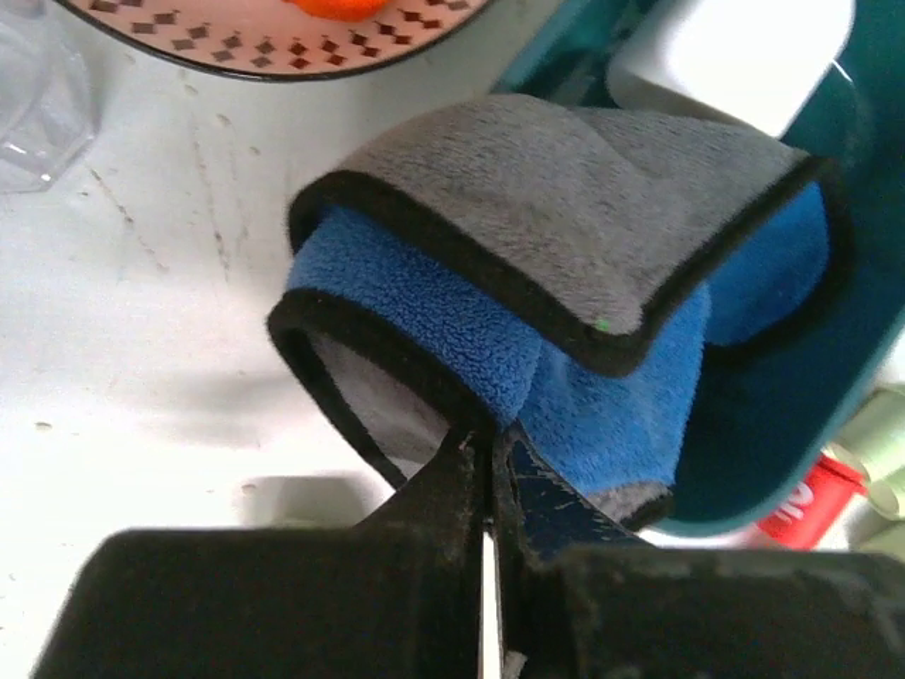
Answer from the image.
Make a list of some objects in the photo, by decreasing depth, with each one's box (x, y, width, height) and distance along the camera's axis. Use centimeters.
- red can: [758, 455, 107, 95], 23.4 cm
- teal plastic bin: [496, 0, 409, 536], 21.0 cm
- white plastic container: [607, 0, 249, 137], 19.8 cm
- checkered plate: [61, 0, 431, 81], 18.3 cm
- clear plastic cup: [0, 0, 95, 194], 15.5 cm

